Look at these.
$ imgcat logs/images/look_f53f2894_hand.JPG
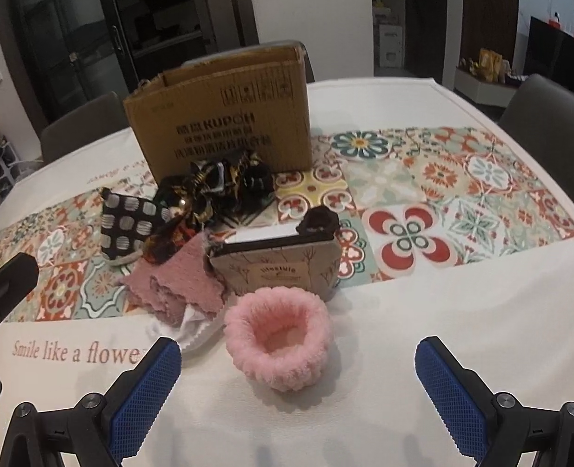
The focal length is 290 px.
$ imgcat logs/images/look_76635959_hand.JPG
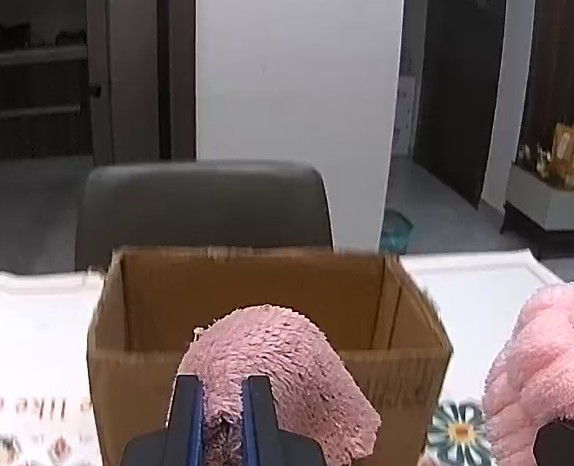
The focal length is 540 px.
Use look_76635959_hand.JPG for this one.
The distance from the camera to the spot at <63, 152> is three hundred twenty-three centimetres.
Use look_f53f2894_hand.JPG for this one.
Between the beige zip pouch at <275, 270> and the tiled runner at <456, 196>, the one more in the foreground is the beige zip pouch.
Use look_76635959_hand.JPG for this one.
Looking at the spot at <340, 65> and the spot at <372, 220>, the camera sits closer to the spot at <340, 65>.
